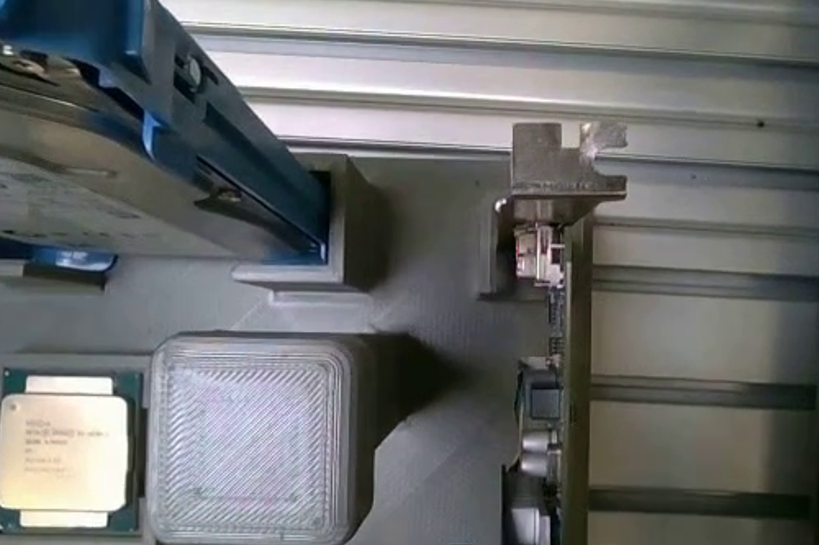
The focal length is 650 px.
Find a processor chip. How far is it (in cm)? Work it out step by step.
Pixel: (63, 442)
Edges: (62, 510), (65, 394)
Apparent span = sqrt((65 - 62)^2 + (510 - 394)^2) = 116 px
Actual span ≈ 3.7 cm
Distance from the camera = focal length * actual span / apparent span = 650 * 3.7 / 116 = 20.7 cm
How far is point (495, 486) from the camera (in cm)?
22.5
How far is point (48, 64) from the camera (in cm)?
8.0
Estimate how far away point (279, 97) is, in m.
0.234
